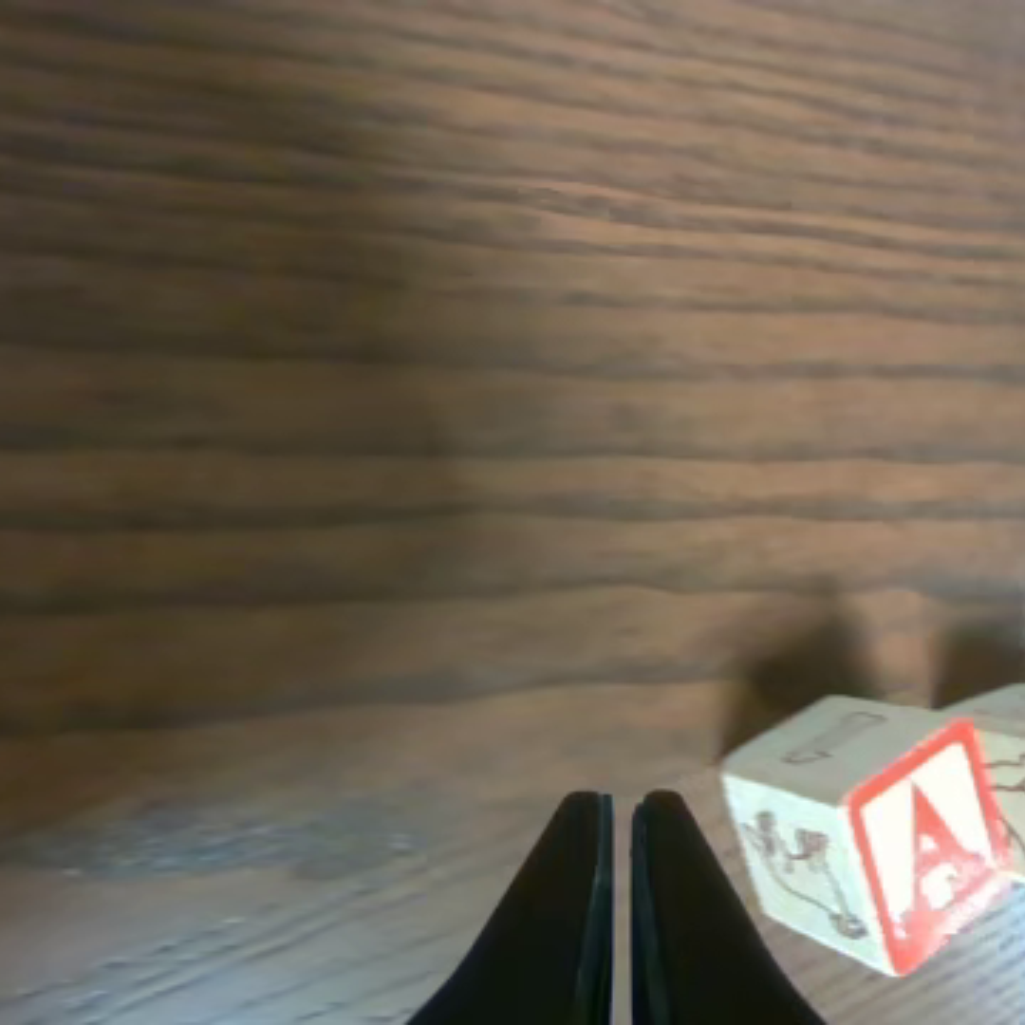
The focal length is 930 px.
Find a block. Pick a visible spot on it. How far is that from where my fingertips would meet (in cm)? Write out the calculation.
Where the fingertips would meet: at (607, 840), depth ≈ 9.5 cm
Block: at (866, 821), depth ≈ 13.2 cm
Ahead = object depth − fingertip depth = 13.2 − 9.5 = 3.7 cm
Right of the fingertips ≈ 3.7 cm
Down from the fingertips ≈ 1.0 cm
Straight-line distance = √(ahead² + right² + down²) = √(3.7² + 3.7² + 1.0²) = 5.3 cm
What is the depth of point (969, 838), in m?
0.14
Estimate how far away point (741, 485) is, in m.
0.16
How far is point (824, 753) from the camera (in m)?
0.15
